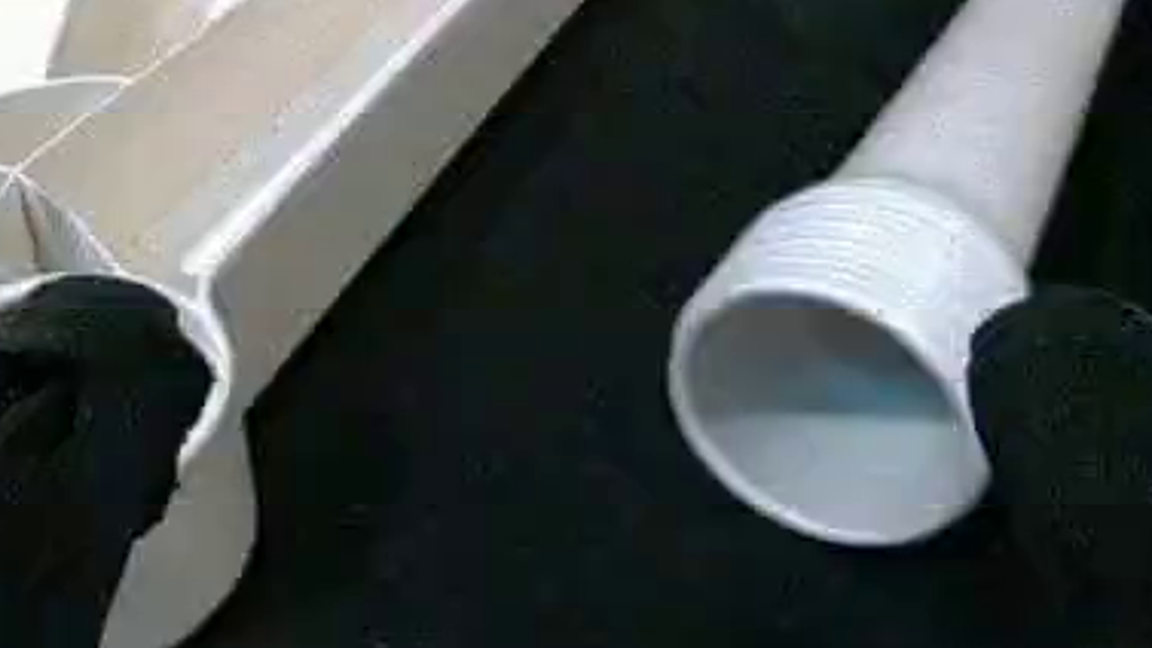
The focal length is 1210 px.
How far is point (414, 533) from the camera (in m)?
0.204
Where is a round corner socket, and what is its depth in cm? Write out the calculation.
Location: (823, 340)
Endpoints: (806, 533), (875, 182)
Span in pixels = √((875 − 806)² + (533 − 182)²) = 358 px
Actual span ≈ 5.8 cm
Depth = focal length × actual span / span in pixels = 1210 × 5.8 / 358 = 19.6 cm
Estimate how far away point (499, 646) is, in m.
0.185
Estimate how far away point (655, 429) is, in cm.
22.2
